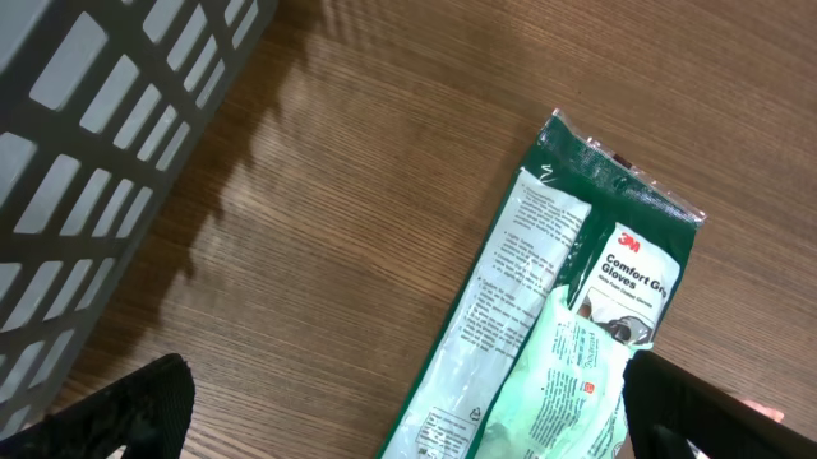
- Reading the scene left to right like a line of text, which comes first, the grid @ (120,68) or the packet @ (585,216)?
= the grid
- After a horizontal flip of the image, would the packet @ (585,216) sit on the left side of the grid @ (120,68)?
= yes
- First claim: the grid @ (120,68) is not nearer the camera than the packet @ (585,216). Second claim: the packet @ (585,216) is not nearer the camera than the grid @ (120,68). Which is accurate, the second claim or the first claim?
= the second claim
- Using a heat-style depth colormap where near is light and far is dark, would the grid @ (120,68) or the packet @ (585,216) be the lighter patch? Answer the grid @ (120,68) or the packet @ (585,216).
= the grid
